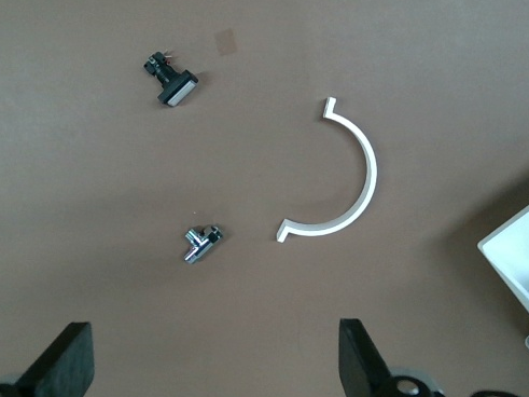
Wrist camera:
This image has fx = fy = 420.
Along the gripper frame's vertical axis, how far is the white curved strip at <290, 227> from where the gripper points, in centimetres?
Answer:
Shift 4.3 cm down.
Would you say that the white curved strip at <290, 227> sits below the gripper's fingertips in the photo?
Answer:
No.
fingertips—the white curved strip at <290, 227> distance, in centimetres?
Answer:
Distance is 38.6 cm.
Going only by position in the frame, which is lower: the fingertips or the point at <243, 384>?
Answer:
In the frame, the point at <243, 384> appears lower than the fingertips.
